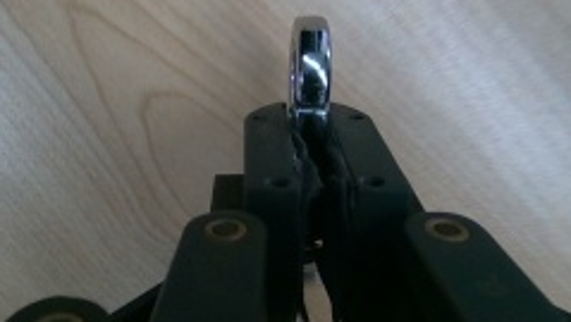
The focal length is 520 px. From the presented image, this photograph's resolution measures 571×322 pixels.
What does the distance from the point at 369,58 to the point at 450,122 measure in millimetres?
25

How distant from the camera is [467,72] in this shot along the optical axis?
126mm

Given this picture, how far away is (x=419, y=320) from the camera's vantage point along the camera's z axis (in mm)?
75

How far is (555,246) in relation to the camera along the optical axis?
0.134 meters

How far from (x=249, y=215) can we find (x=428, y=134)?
65mm

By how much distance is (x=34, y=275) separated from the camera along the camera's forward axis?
5.03 inches

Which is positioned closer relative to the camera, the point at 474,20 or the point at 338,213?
the point at 338,213

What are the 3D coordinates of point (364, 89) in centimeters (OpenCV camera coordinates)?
(1.9, -1.8, 12.6)

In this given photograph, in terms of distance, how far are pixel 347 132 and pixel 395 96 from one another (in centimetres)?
3.7

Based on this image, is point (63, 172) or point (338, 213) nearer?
point (338, 213)

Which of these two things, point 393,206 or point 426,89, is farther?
point 426,89

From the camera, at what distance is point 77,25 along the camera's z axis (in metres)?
0.120

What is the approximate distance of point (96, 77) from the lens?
122 millimetres

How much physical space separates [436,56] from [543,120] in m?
0.031

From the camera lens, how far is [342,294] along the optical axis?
0.084 m

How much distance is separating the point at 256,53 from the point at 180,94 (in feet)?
0.068

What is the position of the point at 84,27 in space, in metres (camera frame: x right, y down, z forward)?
(-0.048, -0.032, 0.120)

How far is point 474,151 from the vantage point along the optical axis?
0.129 m

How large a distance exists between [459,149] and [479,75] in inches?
0.73

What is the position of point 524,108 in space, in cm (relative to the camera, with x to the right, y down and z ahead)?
(5.8, -1.3, 12.9)

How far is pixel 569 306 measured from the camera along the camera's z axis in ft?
0.448
